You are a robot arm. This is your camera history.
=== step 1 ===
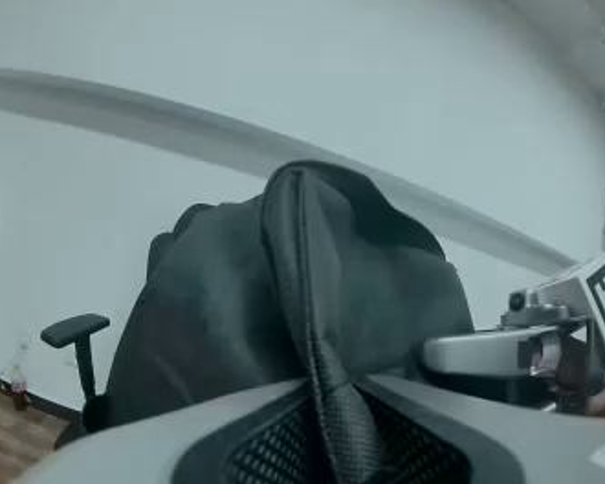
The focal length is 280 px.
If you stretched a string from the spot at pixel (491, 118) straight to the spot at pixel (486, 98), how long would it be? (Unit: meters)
Looks like 0.13 m.
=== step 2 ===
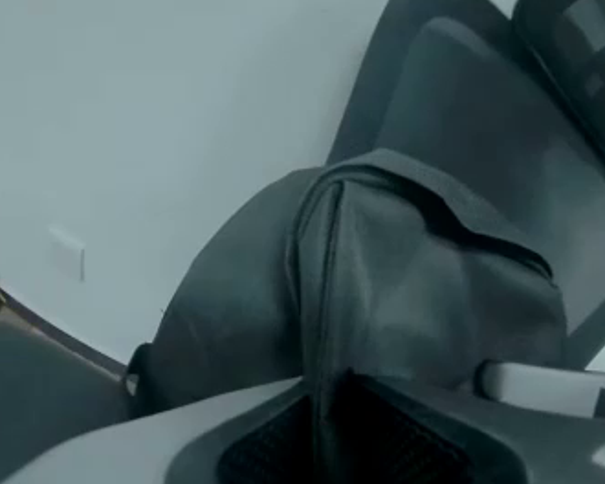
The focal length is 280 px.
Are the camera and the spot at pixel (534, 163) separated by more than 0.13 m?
yes
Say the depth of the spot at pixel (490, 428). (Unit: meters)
Approximately 0.05 m.
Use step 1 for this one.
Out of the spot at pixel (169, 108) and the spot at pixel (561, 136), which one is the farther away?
The spot at pixel (561, 136) is deeper.
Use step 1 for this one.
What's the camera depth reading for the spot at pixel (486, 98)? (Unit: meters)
1.32 m, roughly.
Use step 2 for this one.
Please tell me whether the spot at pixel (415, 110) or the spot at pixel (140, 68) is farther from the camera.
It's the spot at pixel (140, 68).
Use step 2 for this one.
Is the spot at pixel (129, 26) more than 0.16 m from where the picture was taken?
yes
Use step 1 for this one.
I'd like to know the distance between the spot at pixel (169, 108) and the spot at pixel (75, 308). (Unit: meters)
Roughly 0.94 m.
